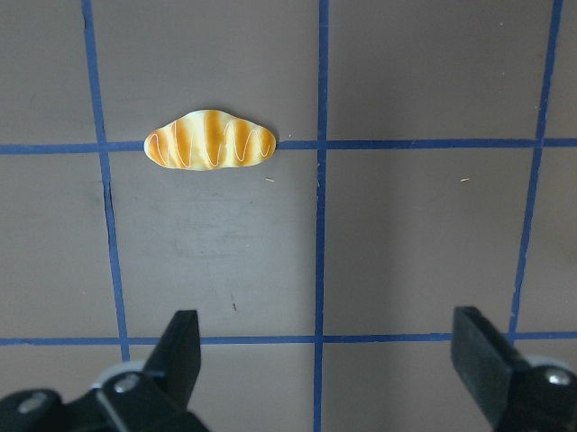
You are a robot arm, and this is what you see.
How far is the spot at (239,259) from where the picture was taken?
0.495 m.

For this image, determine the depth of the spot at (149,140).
0.437 m.

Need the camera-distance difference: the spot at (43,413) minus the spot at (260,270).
-0.411 m.

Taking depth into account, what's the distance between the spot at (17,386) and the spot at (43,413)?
0.568 m.

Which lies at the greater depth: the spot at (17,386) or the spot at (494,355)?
The spot at (17,386).

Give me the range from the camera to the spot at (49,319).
0.512 m.

